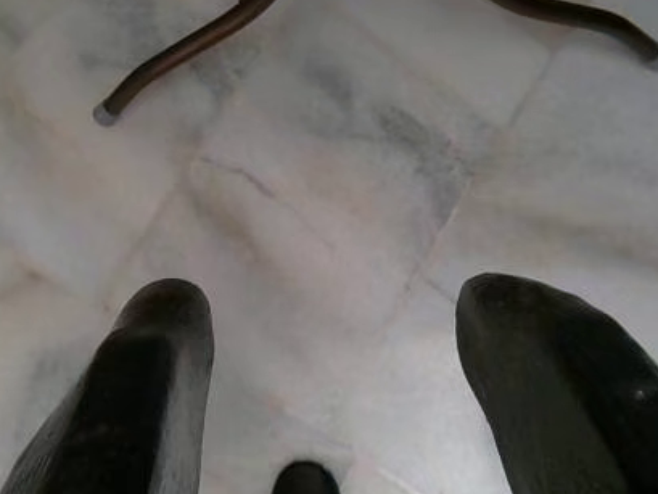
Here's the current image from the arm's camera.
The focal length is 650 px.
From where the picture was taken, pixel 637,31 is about 0.699 m away.
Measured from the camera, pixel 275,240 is 0.718 m away.
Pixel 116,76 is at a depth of 0.785 m.
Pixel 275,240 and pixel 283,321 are 0.090 m apart.
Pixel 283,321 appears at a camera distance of 0.694 m.
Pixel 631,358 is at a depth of 0.072 m.
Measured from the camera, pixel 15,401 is 0.676 m away.
